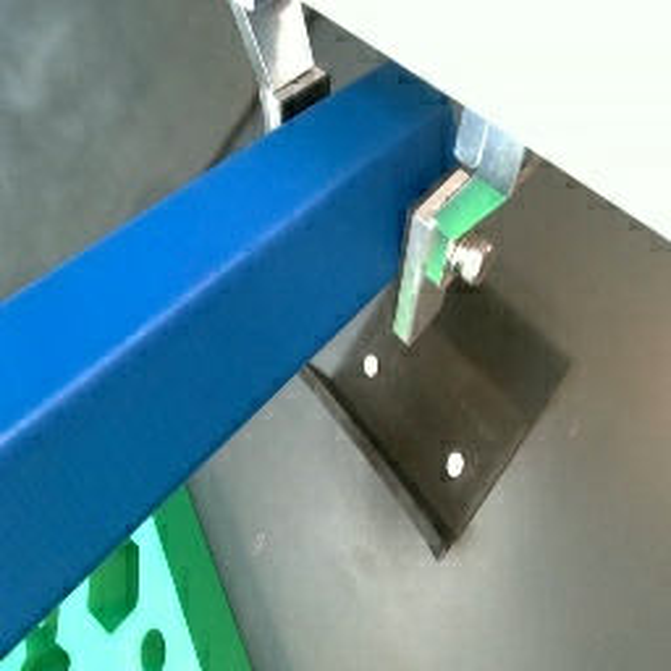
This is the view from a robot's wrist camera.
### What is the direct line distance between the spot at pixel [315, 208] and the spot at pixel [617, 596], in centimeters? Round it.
Estimated: 24 cm.

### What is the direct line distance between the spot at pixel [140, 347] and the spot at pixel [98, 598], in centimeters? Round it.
Estimated: 29 cm.

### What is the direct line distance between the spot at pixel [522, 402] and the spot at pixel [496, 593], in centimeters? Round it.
Estimated: 9 cm.

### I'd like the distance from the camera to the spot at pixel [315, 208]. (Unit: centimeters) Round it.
The camera is 11 cm from the spot at pixel [315, 208].

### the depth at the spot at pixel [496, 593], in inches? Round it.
Estimated at 10 in.

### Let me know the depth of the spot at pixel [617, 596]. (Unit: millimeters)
227 mm or so.

